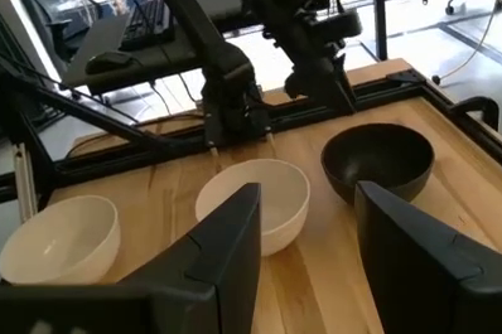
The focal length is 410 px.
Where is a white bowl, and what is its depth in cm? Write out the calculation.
Position in the image: (59, 248)
Opposite edges: (8, 240), (119, 240)
Apparent size = 119 - 8 = 111 px
Physical size ≈ 15.2 cm
Distance = focal length · physical size / apparent size = 410 · 15.2 / 111 = 56.1 cm
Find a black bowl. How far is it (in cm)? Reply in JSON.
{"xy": [380, 153], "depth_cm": 62.3}
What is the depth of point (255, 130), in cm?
76.2
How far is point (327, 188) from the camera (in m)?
0.634
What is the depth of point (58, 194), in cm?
74.9
